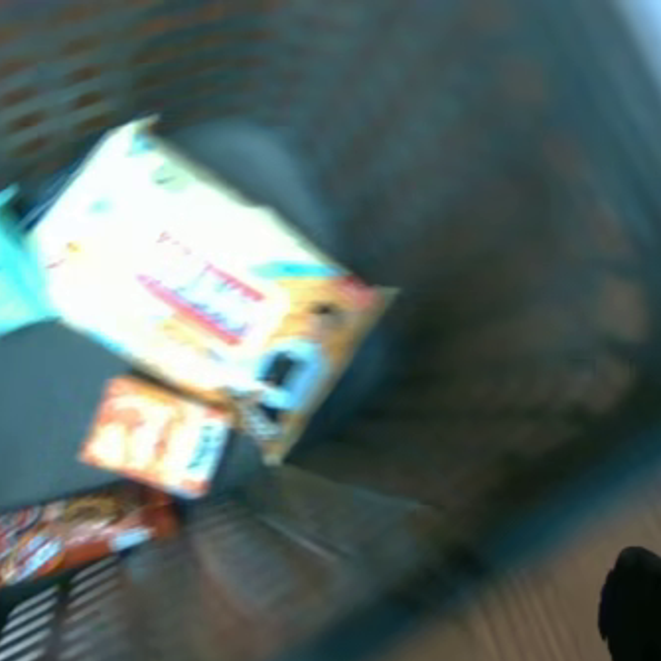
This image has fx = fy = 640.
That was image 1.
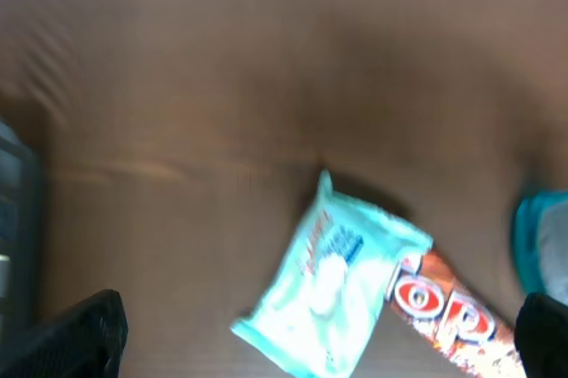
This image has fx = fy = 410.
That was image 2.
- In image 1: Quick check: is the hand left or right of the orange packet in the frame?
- Right
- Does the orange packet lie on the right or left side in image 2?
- Right
